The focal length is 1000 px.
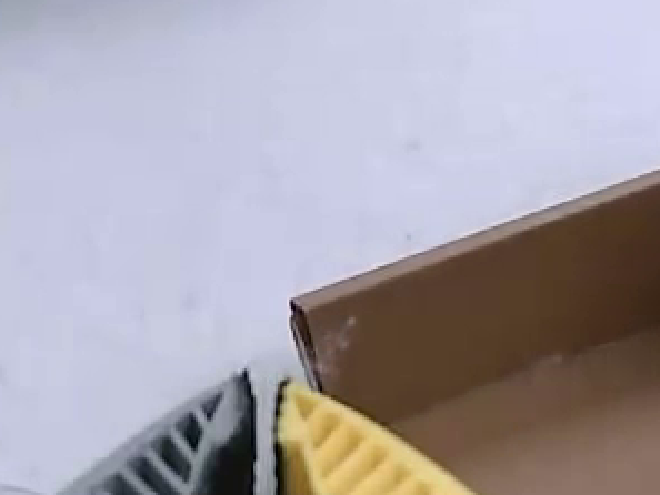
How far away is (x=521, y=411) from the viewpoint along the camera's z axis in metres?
0.235

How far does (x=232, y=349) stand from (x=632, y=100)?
0.491ft

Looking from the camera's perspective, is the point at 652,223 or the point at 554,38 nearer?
the point at 652,223

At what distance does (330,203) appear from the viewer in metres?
0.295

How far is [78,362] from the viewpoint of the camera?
0.262 m

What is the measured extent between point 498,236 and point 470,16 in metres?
0.168

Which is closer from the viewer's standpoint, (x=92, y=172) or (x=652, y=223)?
(x=652, y=223)

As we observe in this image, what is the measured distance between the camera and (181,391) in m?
0.253

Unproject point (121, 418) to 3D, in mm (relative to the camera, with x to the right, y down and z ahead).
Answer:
(-52, 43, 250)

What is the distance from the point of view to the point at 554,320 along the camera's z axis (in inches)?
9.06

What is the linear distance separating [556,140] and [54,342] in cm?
15.8

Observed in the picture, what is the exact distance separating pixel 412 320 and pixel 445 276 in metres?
0.013

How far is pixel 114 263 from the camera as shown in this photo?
0.285 metres

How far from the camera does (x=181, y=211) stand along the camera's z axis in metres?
0.297

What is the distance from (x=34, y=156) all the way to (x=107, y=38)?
0.063m

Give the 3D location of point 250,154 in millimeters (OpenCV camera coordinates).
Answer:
(-25, -29, 312)

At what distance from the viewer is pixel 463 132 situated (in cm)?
31.1

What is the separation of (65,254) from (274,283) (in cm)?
6.3

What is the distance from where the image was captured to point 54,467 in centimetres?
24.2

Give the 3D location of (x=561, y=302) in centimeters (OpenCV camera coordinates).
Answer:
(5.2, 1.2, 22.6)

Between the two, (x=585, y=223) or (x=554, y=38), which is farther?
(x=554, y=38)
